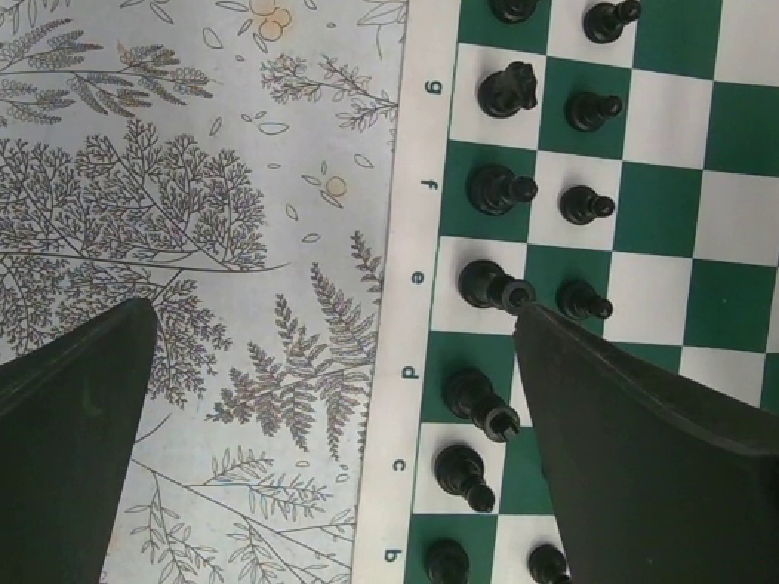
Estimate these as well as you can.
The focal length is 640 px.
Relative to the jaws, the side-to-side position of the board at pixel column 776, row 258 is 185 mm right.
Along the gripper's pointing direction, the board lies ahead of the fingertips by 84 mm.
